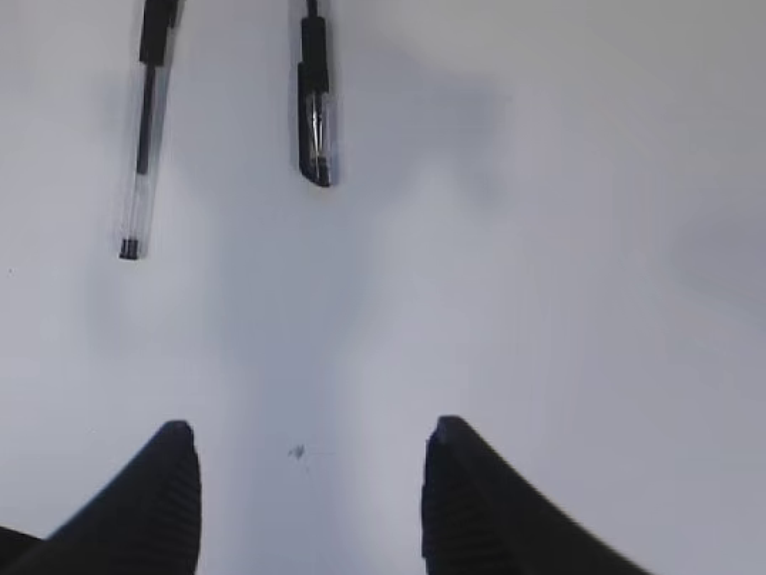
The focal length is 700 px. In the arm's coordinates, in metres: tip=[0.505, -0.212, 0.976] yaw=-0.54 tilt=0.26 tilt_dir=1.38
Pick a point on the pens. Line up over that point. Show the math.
Pens: at (147, 107)
Spot straight below the gripper: (336, 276)
Offset right in the image ~ -0.081 m
Offset up in the image ~ 0.071 m
Image right, in the arm's axes = (cos(yaw), sin(yaw)) = (cos(-0.54), sin(-0.54)) = (0.858, -0.514)
Image up, in the arm's axes = (-sin(yaw), cos(yaw)) = (0.514, 0.858)
Move = offset right * image right + offset up * image up = -0.081 * (0.858, -0.514) + 0.071 * (0.514, 0.858) = (-0.033, 0.103) m
New position = tip + move = (0.505, -0.212) + (-0.033, 0.103) = (0.472, -0.109) m
Length of the move = sqrt((-0.033)**2 + 0.103**2) = 0.108 m
Lined up before the move (within 0.02 m)? 0.108 >= 0.02, so no
